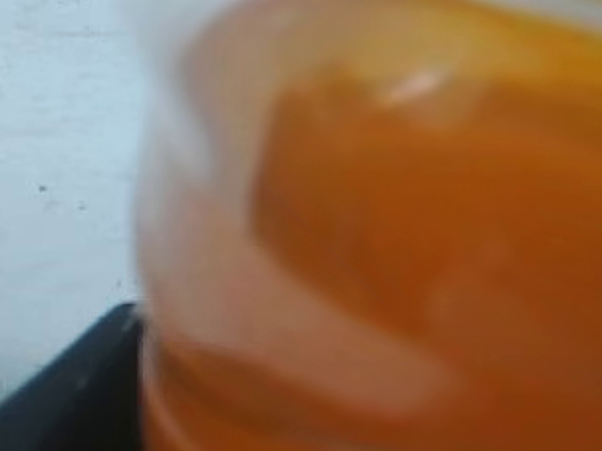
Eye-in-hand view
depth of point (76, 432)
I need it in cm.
8.9
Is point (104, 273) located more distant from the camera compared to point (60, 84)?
No.
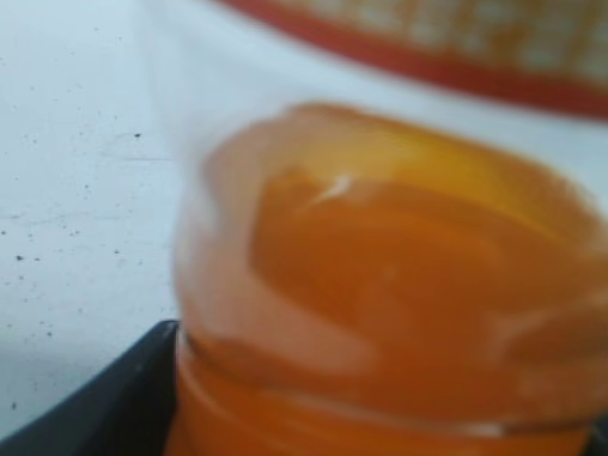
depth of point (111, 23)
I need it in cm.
33.4
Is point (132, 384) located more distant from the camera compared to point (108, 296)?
No.
